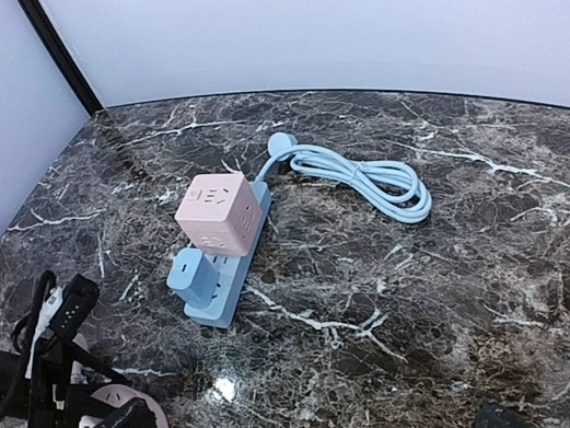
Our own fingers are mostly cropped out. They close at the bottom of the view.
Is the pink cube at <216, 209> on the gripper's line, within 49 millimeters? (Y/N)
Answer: N
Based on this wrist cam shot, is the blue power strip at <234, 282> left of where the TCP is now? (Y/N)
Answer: Y
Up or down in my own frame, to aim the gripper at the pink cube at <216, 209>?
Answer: down
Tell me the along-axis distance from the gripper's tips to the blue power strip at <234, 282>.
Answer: 245 millimeters
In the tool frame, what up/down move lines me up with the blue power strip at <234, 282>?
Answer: 110 millimeters down
